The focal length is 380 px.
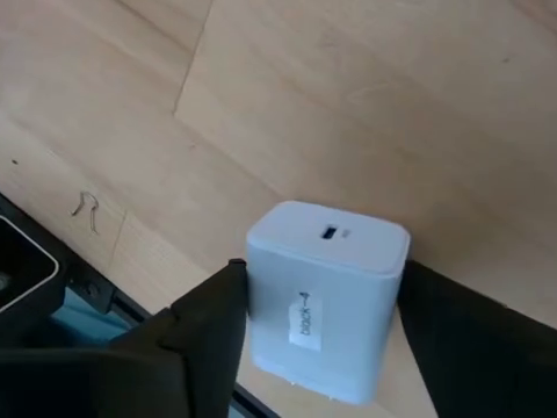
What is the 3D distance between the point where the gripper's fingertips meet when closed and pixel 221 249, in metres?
0.04

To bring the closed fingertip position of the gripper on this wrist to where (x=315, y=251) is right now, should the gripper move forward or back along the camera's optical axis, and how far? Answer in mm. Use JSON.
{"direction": "back", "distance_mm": 21}

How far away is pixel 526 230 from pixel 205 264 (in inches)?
3.97

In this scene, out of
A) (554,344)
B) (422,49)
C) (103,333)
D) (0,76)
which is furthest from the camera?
(103,333)

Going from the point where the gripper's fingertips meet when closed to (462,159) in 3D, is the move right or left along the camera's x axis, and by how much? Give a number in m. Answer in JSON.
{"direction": "right", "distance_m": 0.032}

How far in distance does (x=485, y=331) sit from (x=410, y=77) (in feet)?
0.18

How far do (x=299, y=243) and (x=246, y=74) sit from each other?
0.157ft

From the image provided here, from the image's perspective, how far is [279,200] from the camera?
0.377 ft

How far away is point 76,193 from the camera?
0.15m

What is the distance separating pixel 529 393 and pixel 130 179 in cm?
12.7

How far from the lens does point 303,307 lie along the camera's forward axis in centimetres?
9.3

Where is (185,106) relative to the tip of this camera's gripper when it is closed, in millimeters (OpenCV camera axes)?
(-40, -50, 5)

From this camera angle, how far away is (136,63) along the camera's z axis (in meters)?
0.11

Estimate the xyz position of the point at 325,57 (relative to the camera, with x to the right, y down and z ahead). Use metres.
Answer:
(0.011, -0.037, 0.092)

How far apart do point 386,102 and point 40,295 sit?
0.15m

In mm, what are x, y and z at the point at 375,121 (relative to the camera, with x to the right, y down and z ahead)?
(24, -22, 94)

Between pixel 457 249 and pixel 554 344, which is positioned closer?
pixel 554 344

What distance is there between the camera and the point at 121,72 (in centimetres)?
11.7

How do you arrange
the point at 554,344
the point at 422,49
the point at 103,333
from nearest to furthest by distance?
1. the point at 554,344
2. the point at 422,49
3. the point at 103,333

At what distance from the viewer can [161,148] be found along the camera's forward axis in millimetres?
124

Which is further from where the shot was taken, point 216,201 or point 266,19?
point 216,201

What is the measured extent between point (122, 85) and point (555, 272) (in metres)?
0.13

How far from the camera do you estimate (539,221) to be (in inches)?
3.48

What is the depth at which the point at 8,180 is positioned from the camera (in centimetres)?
16.6

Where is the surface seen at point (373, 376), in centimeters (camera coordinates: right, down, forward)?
(2.4, 4.3, 9.6)

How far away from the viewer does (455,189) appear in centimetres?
9.3
